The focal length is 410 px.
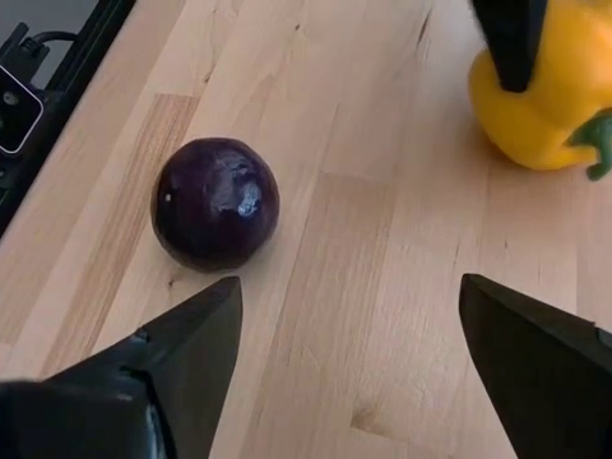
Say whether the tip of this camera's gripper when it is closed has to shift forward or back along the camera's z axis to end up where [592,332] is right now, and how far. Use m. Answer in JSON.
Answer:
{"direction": "back", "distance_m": 0.039}

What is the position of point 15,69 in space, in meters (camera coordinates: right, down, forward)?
(-0.187, -0.103, 0.264)

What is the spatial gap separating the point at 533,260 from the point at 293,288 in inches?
4.85

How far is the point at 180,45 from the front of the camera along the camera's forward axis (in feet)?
1.002

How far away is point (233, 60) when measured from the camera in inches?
11.48

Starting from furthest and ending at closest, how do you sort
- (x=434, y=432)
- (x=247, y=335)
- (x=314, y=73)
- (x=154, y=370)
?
(x=314, y=73), (x=247, y=335), (x=434, y=432), (x=154, y=370)

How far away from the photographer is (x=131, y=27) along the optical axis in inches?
12.61

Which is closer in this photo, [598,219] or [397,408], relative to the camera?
[397,408]

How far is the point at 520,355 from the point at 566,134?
14.8 centimetres

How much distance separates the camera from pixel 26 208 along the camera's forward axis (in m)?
0.263

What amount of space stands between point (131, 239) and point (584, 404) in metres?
0.233

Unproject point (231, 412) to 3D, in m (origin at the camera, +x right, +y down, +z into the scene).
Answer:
(-0.036, 0.088, 0.198)

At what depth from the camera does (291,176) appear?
9.72 inches

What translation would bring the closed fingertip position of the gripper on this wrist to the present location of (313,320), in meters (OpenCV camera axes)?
(-0.007, 0.027, 0.101)

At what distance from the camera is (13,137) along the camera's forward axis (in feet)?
0.855

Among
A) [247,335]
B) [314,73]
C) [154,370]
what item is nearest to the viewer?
[154,370]

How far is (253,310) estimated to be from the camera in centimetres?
21.7

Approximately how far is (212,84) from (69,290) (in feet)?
0.524

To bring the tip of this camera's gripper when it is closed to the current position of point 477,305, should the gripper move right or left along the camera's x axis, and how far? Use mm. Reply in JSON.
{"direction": "right", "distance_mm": 29}

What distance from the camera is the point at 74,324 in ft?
0.743

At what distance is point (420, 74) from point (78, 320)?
252mm

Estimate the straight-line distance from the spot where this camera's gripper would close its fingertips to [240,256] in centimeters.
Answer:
9.6

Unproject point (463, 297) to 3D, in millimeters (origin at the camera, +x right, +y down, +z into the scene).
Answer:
(40, 17, 105)

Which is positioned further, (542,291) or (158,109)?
(158,109)

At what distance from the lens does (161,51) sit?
30.5 centimetres

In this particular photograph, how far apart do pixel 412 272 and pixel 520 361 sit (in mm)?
136

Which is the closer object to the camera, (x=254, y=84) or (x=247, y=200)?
(x=247, y=200)
